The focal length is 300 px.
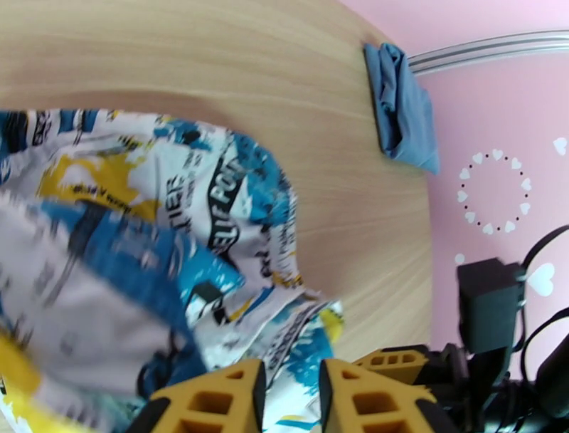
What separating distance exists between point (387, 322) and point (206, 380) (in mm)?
364

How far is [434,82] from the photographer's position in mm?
536

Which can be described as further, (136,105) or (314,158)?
(314,158)

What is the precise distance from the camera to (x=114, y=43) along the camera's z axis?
147 millimetres

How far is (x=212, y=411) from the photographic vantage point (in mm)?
73

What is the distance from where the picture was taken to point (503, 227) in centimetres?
47.3

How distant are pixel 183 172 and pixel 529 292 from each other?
630 mm

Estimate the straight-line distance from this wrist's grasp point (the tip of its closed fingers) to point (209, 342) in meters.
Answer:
0.066

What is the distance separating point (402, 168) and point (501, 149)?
9.88 inches

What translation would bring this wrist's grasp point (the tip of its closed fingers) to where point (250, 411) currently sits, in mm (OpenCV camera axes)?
(-12, -1, -27)

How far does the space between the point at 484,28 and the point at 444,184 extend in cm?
35.0

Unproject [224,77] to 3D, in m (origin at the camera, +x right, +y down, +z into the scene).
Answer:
(-0.050, -0.114, 0.213)

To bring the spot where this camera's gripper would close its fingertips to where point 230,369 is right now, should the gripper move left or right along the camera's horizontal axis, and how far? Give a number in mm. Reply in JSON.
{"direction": "left", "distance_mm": 19}

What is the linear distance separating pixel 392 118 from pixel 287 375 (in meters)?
0.360

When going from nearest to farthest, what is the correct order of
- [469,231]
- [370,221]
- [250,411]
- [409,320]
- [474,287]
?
[250,411]
[474,287]
[370,221]
[409,320]
[469,231]

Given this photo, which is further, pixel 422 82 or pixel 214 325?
pixel 422 82

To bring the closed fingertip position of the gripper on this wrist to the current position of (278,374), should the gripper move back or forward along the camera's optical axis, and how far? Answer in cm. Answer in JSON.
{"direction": "forward", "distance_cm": 5.4}

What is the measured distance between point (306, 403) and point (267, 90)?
0.245 metres

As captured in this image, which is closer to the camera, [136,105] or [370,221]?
[136,105]

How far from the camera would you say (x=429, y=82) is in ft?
1.781

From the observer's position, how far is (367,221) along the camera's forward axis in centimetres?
34.8

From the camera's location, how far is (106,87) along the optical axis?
5.82 inches

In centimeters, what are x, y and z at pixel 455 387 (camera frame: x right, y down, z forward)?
(10.7, 10.6, 14.4)

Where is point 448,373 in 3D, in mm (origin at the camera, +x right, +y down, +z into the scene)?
(112, 106, 165)

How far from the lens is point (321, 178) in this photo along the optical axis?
0.952ft

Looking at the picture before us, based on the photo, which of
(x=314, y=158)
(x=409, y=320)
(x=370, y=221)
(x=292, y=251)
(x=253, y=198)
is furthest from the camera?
(x=409, y=320)

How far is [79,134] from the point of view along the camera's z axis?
11.6cm
